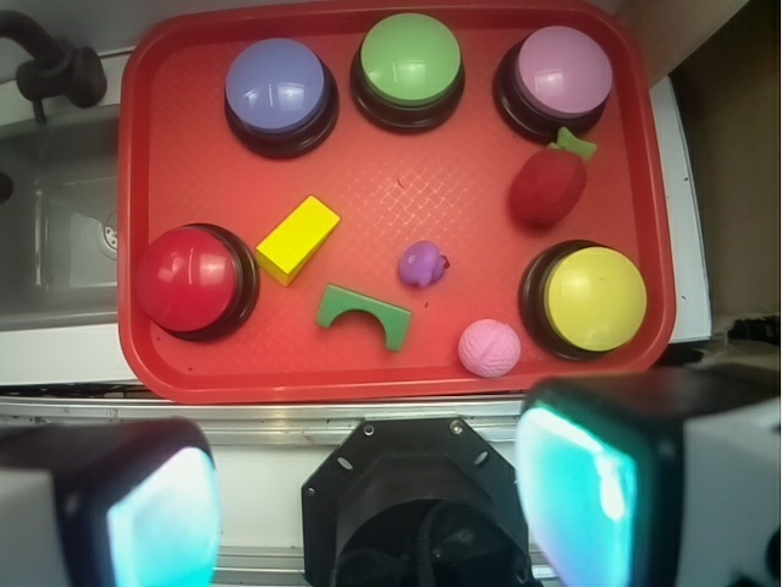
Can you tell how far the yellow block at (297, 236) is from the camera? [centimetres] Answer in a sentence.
The camera is 28.7 centimeters from the yellow block at (297, 236).
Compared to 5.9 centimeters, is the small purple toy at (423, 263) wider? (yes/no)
No
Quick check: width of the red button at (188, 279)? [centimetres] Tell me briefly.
About 7.9 centimeters.
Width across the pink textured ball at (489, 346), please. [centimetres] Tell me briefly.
4.2 centimeters wide.
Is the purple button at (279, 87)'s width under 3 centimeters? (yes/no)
No
